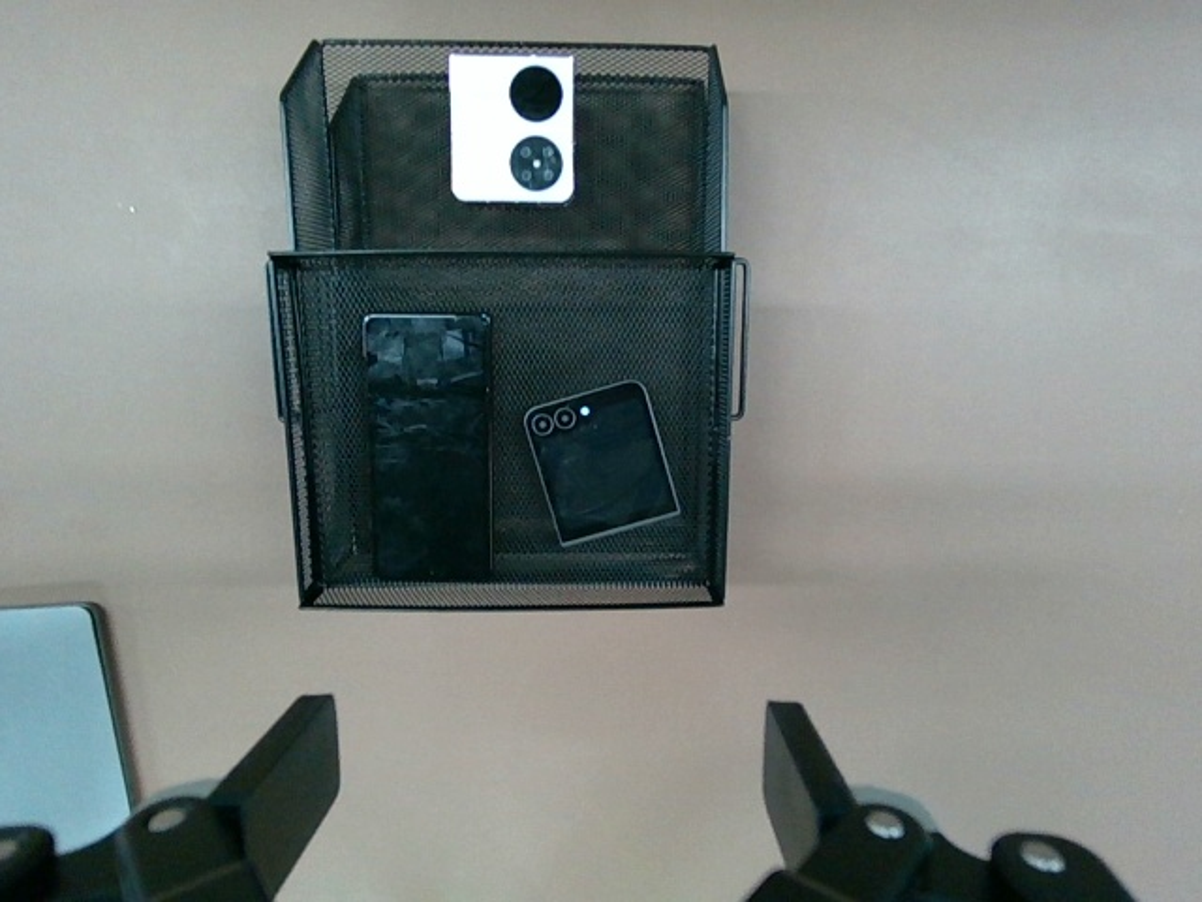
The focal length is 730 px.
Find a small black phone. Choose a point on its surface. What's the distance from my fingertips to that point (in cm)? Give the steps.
Where the fingertips would meet: pixel (557, 718), depth ~ 16.4 cm
Small black phone: pixel (427, 357), depth ~ 40.8 cm
Forward = object depth - fingertip depth = 40.8 - 16.4 = 24.4 cm
Right of the fingertips ~ -8.9 cm
Down from the fingertips ~ -11.4 cm
Straight-line distance = sqrt(forward**2 + right**2 + down**2) = sqrt(24.4**2 + (-8.9)**2 + (-11.4)**2) = 28.4 cm
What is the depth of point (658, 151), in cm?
51.7
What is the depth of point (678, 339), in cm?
41.9
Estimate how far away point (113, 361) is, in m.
0.536
